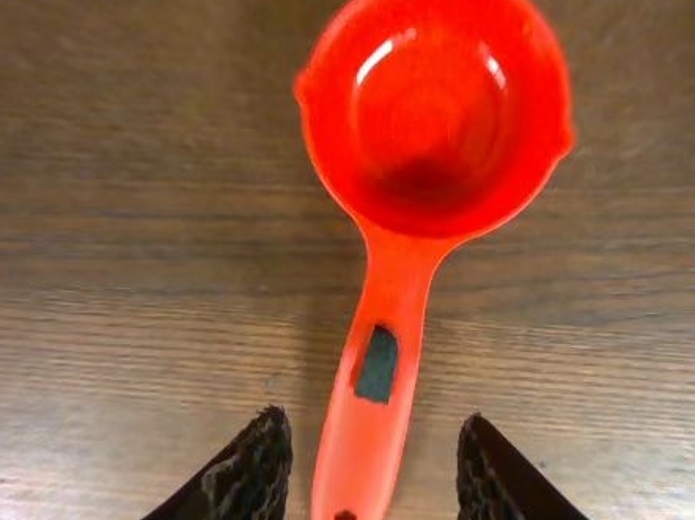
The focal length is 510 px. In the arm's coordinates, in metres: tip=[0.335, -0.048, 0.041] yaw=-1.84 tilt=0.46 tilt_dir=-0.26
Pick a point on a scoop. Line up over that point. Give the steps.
Scoop: pixel (433, 93)
Going straight down, the gripper lands at: (379, 397)
Error right in the picture ≈ 0.014 m
Error up in the picture ≈ 0.078 m
Picture right, in the arm's axes = (cos(yaw), sin(yaw)) = (cos(-1.84), sin(-1.84)) = (-0.266, -0.964)
Picture up, in the arm's axes = (-sin(yaw), cos(yaw)) = (0.964, -0.266)
Move = error right × picture right + error up × picture up = 0.014 × (-0.266, -0.964) + 0.078 × (0.964, -0.266) = (0.071, -0.034) m
Goal = tip + move = (0.335, -0.048) + (0.071, -0.034) = (0.406, -0.082) m
Distance to move = √(0.071² + (-0.034)²) = 0.079 m
Lined up before moving (within 0.02 m)? 0.079 ≥ 0.02, so no
